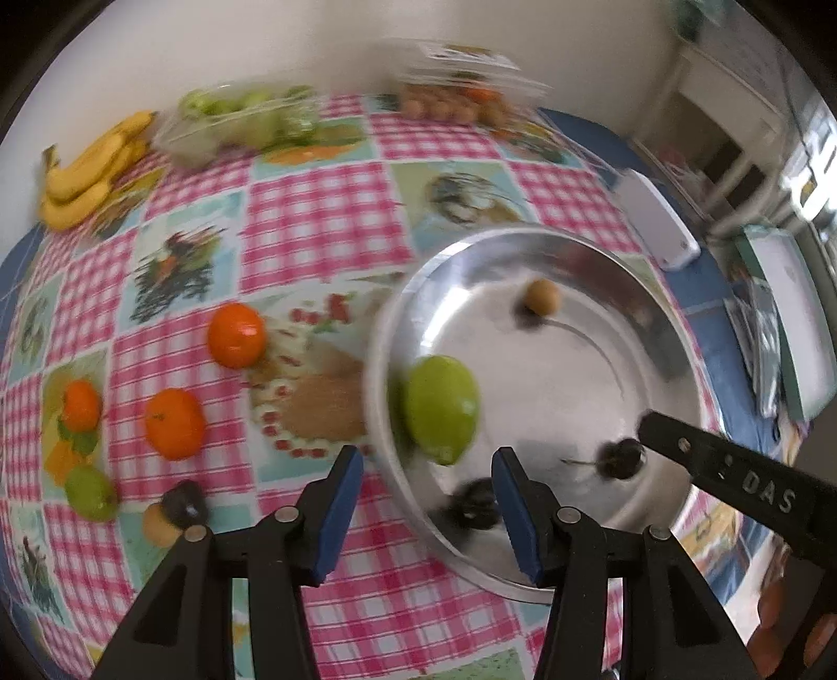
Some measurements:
The vertical direction in the picture that takes the dark fruit @ 184,503 to the green fruit @ 440,395 is up.
The direction the dark fruit @ 184,503 must move sideways to be horizontally centred in the image is right.
The dark fruit @ 184,503, when compared with the green fruit @ 440,395 in the photo, sits on the left.
